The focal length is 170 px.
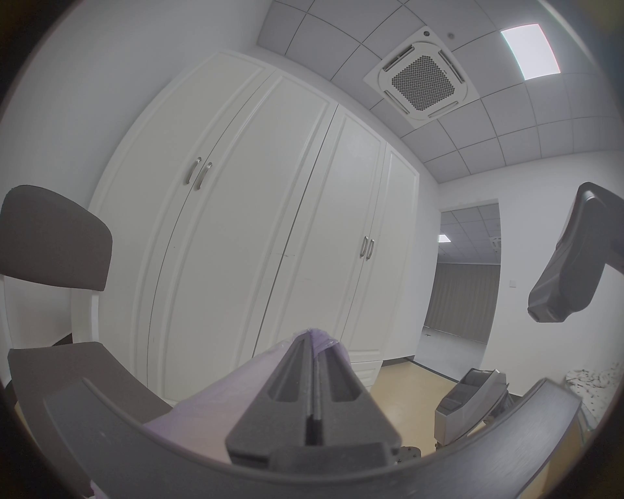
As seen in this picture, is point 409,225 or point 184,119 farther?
point 409,225

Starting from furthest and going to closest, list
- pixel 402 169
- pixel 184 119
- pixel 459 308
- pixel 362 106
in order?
pixel 459 308 > pixel 362 106 > pixel 402 169 > pixel 184 119

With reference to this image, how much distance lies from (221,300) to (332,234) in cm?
51.6

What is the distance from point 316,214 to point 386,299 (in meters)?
0.63

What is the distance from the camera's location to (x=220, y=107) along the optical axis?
1.688 feet

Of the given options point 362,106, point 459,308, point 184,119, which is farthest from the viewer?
point 459,308

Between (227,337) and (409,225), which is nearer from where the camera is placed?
(227,337)

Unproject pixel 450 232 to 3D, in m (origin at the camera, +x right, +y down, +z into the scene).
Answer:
(3.805, -0.485, 3.787)

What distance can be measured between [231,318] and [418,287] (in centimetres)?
231.4

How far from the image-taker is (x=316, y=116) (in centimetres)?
71.0

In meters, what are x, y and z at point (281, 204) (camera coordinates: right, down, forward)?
(-0.116, -0.176, 0.636)

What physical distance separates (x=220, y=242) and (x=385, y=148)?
1086 mm

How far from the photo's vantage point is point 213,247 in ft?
1.73

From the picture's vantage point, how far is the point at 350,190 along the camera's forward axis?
2.582 ft

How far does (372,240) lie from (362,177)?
0.34 metres

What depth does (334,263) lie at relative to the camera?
74.0 cm

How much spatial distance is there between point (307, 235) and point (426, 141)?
8.112 ft

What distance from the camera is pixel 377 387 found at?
122.4 cm

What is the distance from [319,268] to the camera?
0.71m

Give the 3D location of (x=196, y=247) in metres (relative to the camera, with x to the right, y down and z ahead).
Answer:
(-0.388, -0.010, 0.501)

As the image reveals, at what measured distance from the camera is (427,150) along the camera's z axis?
1.94m

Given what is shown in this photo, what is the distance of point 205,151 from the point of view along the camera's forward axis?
504 mm

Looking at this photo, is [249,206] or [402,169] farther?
[402,169]
